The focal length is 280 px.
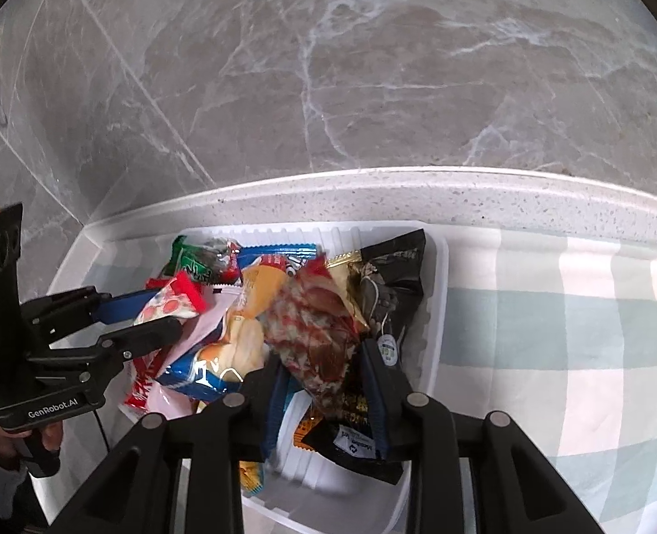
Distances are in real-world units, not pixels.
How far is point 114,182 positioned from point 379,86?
1.073 feet

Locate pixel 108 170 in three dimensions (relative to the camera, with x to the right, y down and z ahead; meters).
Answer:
(-0.265, -0.119, 0.246)

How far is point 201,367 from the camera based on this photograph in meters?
0.11

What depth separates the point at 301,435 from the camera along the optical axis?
12.9cm

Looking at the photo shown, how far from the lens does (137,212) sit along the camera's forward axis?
0.30m

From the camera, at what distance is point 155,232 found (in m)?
0.31

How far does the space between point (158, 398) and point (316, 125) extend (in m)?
0.19

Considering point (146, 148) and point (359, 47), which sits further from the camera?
point (146, 148)

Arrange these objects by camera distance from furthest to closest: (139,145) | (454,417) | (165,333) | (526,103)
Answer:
(139,145)
(165,333)
(526,103)
(454,417)

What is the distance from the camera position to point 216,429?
0.06 m

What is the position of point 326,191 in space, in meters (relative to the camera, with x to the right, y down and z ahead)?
(-0.001, -0.052, 0.189)

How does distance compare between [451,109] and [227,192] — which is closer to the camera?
[451,109]

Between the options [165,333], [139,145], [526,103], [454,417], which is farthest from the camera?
[139,145]

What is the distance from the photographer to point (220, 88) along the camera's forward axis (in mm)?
145

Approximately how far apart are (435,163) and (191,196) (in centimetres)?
22.8

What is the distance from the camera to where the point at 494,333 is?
146 millimetres

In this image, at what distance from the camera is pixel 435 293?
144mm

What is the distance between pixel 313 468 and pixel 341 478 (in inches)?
0.71

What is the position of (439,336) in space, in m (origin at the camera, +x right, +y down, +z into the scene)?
(0.057, 0.035, 0.133)

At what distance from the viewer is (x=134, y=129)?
0.19 meters

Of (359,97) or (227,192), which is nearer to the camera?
(359,97)

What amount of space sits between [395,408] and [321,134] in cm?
15.9

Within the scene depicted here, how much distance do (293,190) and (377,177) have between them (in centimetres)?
6.3
